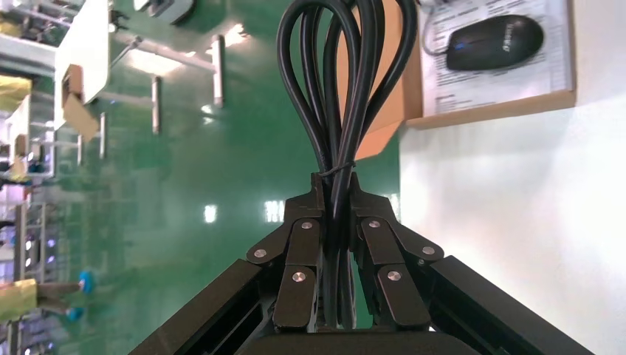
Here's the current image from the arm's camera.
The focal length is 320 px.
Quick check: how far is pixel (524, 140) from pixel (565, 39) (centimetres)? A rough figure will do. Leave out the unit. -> 11
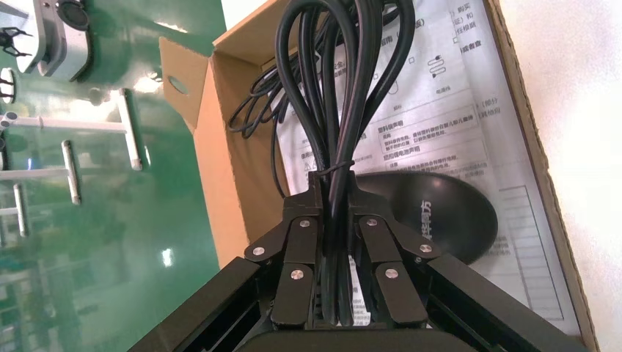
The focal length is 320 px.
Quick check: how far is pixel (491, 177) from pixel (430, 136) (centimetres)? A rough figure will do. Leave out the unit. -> 4
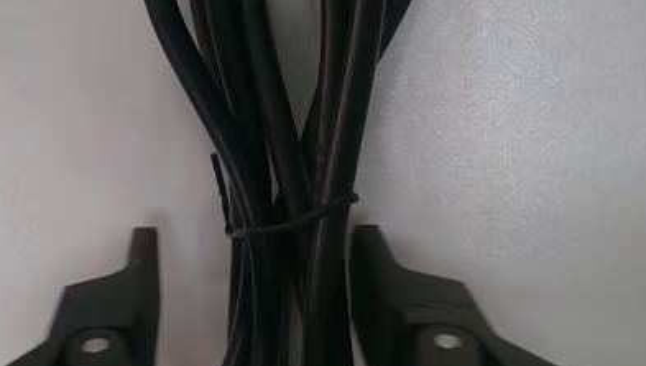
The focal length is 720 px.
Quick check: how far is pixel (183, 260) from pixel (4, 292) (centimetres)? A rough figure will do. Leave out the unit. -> 5
